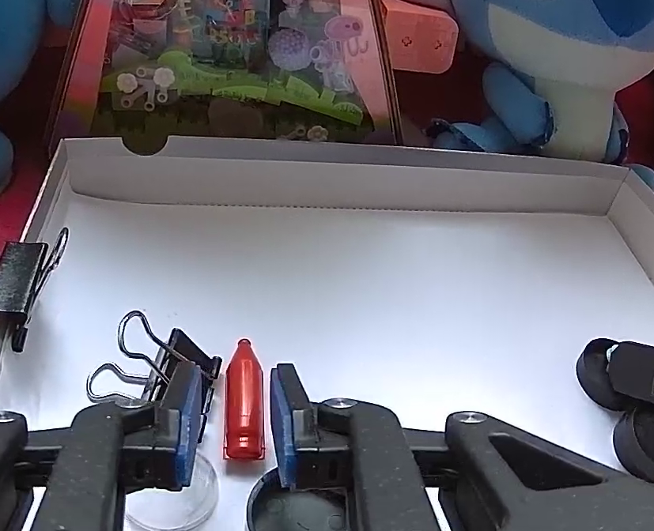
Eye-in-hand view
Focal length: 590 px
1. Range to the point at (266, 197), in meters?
0.270
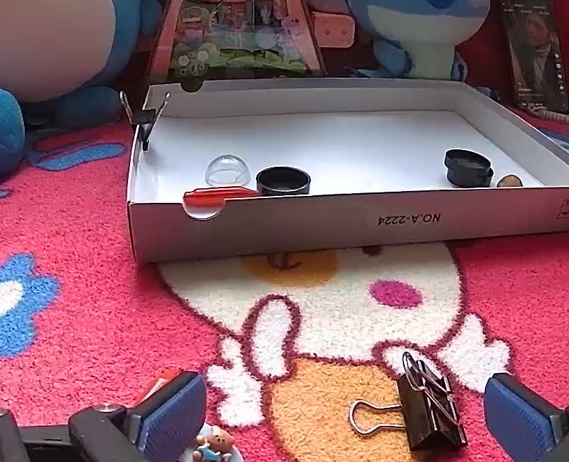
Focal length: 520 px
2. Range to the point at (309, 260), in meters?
0.273
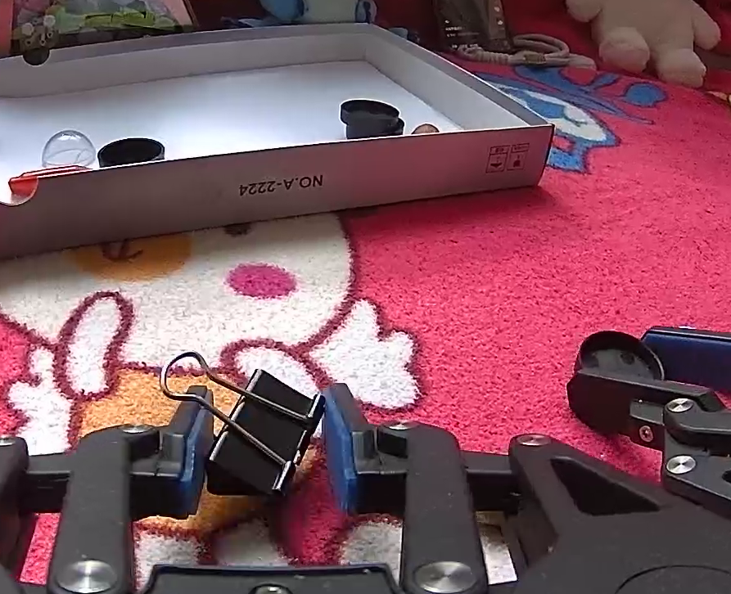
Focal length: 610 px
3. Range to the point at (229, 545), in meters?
0.141
